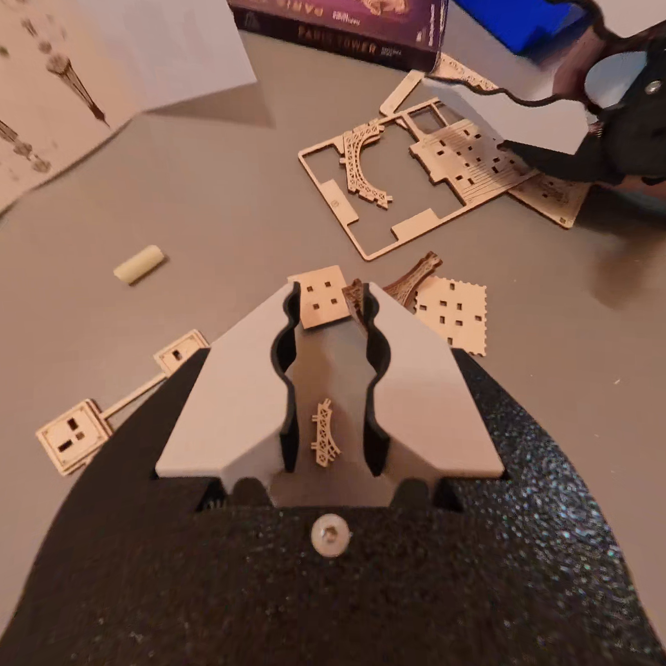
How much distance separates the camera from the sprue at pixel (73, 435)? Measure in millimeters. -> 151 mm.
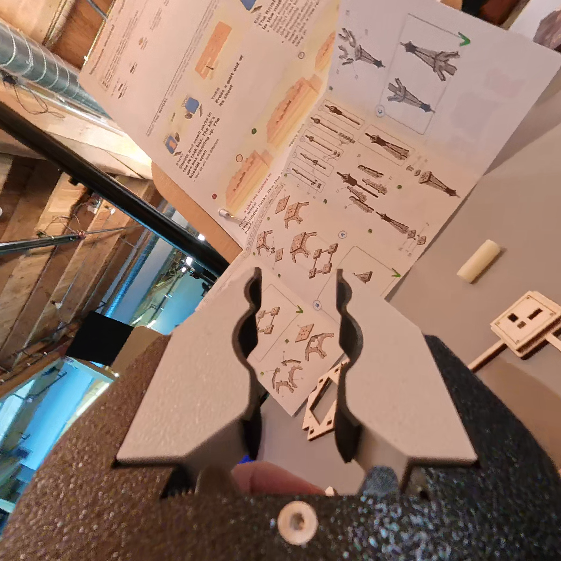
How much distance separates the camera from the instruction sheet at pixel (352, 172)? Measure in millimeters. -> 296 mm.
